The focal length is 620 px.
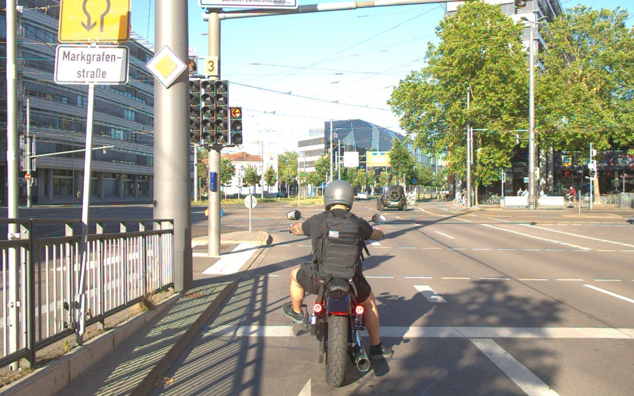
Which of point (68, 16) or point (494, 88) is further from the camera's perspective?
point (494, 88)

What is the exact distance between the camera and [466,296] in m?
9.22

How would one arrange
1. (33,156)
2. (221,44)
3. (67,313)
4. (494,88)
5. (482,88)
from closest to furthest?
(67,313) → (221,44) → (482,88) → (494,88) → (33,156)

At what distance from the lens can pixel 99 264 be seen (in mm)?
11874

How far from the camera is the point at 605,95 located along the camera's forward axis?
228 feet

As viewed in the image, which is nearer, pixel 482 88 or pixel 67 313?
pixel 67 313

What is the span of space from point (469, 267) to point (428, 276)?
5.99ft

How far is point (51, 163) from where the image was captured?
250 feet

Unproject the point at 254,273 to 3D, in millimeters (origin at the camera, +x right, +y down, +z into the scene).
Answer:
(-1147, 1322, 11441)

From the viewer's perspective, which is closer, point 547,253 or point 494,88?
point 547,253

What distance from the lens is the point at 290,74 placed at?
25632mm

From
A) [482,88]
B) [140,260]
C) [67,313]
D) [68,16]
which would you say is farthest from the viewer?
[482,88]

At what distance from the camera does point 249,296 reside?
29.2 ft

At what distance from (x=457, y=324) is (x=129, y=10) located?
4772 mm

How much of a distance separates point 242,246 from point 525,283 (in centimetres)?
803

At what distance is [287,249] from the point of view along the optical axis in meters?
15.9

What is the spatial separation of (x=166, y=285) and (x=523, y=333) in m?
4.42

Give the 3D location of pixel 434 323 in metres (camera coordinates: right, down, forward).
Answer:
(1.38, 1.40, 7.24)

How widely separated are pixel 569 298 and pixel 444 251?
688 centimetres

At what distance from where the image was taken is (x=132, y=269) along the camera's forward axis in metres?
6.22

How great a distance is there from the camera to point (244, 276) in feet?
35.7

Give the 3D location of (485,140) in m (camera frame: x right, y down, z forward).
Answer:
(18.00, -5.80, 65.66)

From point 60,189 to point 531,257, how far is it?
249ft
